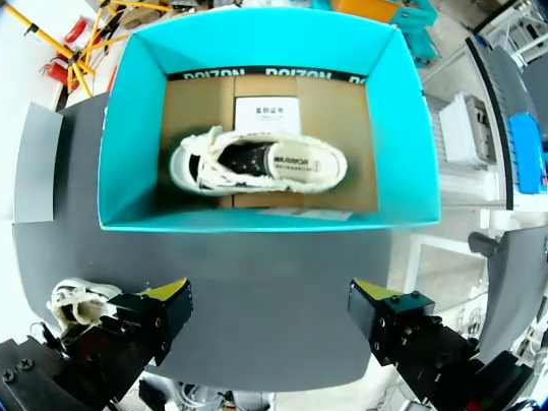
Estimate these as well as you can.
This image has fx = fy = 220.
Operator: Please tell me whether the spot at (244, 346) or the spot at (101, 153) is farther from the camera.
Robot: spot at (244, 346)
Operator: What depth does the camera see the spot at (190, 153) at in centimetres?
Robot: 28.4
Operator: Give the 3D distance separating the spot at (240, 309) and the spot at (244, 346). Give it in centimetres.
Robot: 8.6
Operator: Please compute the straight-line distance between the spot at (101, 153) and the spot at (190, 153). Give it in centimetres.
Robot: 12.9
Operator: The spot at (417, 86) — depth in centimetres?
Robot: 20.2
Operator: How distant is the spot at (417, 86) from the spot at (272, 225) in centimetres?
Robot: 25.5
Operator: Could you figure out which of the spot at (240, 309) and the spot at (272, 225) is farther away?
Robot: spot at (240, 309)
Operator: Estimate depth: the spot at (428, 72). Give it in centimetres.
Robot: 53.5
